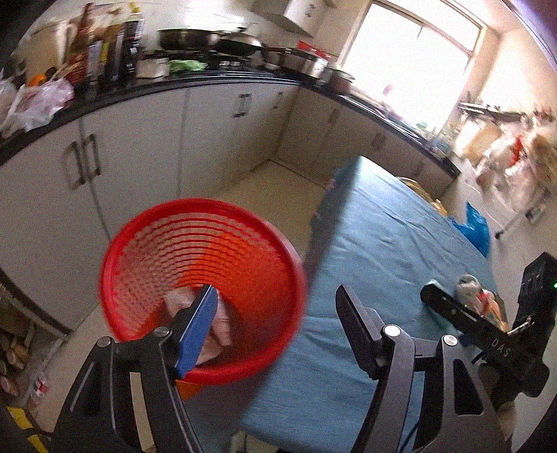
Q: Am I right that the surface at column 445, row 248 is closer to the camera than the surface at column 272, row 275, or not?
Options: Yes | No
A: No
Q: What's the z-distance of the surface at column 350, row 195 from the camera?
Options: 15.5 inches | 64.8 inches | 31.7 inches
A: 15.5 inches
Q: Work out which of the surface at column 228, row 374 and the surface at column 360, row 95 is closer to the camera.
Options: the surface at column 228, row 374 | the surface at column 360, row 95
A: the surface at column 228, row 374
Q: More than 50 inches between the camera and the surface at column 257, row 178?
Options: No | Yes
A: Yes
